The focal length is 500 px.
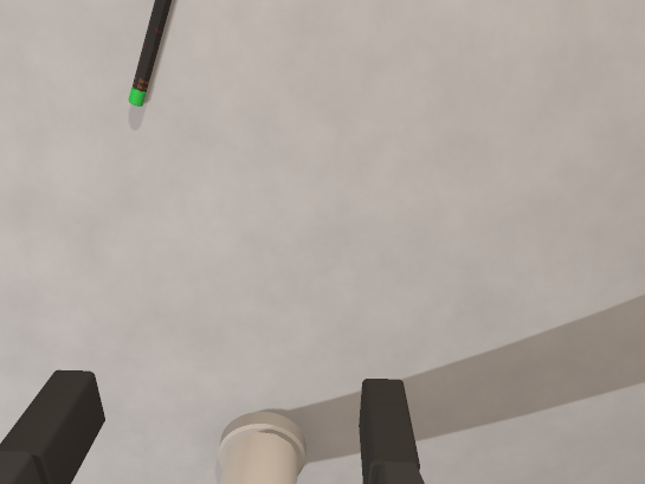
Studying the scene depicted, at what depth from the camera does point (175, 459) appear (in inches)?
20.50

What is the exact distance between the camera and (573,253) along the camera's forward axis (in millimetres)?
437

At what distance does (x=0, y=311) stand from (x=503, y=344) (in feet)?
1.54

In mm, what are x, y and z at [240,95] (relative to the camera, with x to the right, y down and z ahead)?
(-62, -111, 382)

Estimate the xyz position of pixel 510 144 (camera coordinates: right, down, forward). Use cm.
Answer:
(15.0, -7.7, 40.0)

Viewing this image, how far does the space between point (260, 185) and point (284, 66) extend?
0.304 ft

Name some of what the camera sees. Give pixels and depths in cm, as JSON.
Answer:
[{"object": "pencil", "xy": [155, 26], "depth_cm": 35.4}]

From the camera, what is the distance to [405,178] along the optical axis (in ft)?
1.34

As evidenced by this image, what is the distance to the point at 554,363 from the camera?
1.580 ft

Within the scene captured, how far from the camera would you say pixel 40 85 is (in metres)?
0.38

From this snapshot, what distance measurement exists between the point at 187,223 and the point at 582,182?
33.0 cm

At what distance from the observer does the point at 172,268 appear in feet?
1.43

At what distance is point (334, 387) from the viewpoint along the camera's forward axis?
1.600ft

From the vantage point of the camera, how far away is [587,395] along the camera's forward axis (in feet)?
1.63

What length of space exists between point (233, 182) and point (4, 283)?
0.23 meters
